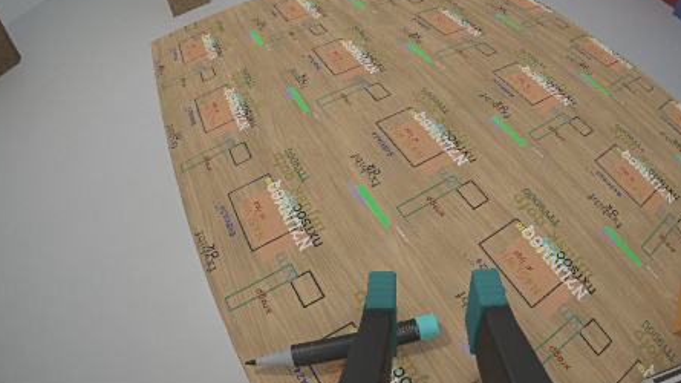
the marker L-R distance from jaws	5.0 cm left
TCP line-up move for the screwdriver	21.5 cm right, then 15.6 cm down
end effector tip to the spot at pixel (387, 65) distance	39.6 cm
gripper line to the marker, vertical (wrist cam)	13.5 cm down
